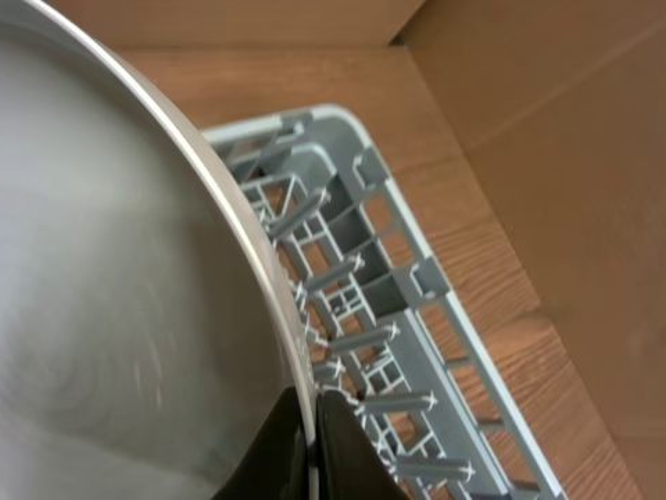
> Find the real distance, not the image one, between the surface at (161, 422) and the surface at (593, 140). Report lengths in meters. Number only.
0.501
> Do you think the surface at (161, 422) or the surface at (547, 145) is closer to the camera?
surface at (161, 422)
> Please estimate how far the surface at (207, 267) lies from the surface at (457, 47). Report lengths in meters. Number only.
0.552
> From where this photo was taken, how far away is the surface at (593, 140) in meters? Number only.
0.474
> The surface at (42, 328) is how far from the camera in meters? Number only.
0.114
